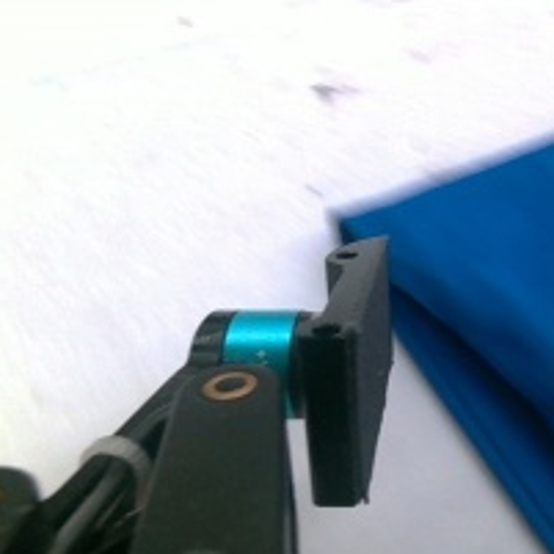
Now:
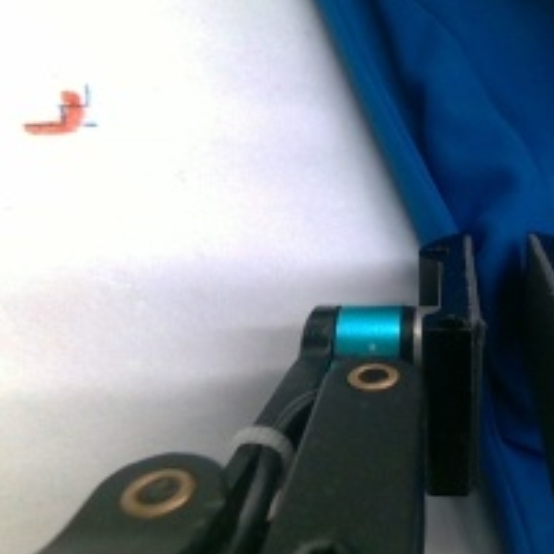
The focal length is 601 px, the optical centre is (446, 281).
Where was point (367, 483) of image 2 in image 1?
on the gripper
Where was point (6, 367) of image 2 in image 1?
out of view
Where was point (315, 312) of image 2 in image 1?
on the gripper
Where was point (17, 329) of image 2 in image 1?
out of view
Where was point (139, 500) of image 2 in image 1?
on the gripper
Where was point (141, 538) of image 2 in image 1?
on the gripper
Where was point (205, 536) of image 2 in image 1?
on the gripper
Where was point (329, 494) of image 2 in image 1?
on the gripper
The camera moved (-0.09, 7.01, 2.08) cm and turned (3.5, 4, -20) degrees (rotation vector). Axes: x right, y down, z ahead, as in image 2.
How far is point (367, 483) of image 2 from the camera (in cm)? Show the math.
Match in image 1: it moves with the camera, so can't triangulate
Depth ≈ 5.6 cm
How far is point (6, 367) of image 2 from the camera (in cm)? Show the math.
Match in image 1: out of view, so can't triangulate
Depth ≈ 8.1 cm
